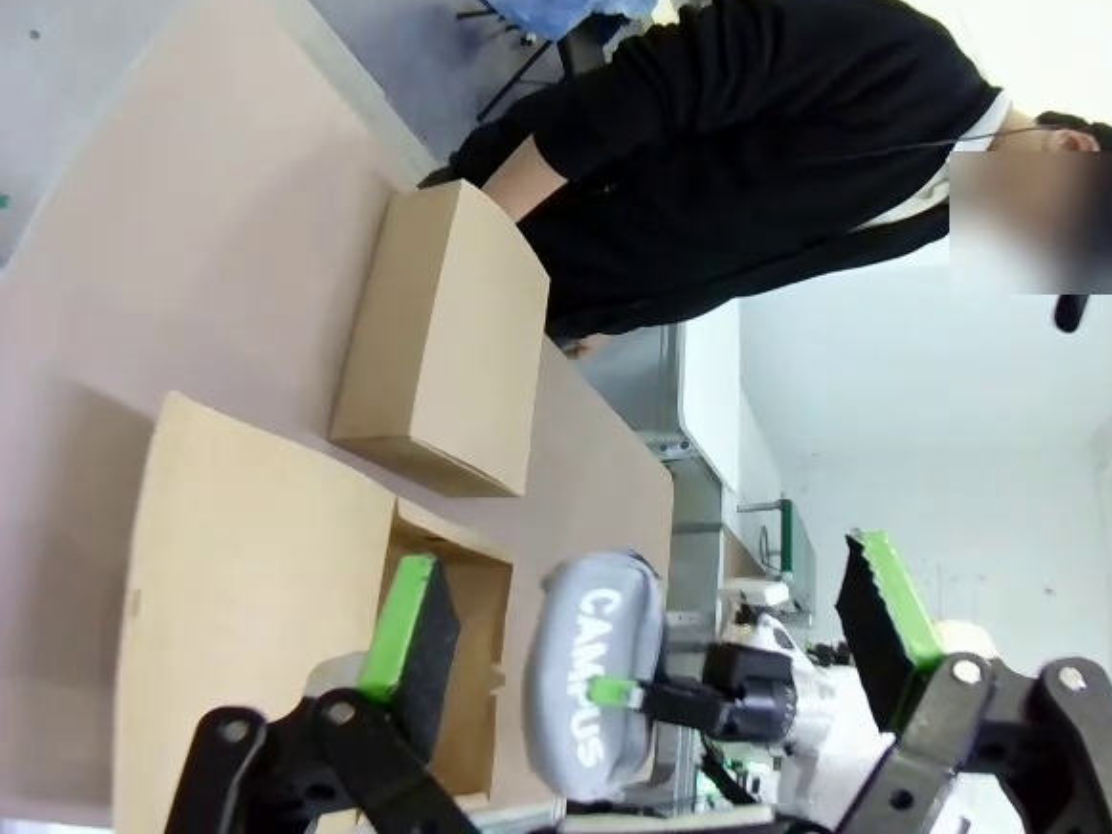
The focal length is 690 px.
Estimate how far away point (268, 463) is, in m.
0.372
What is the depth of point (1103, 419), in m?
3.106
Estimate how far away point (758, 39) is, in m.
0.657
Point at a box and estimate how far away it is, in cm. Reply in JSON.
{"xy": [435, 402], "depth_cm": 53.2}
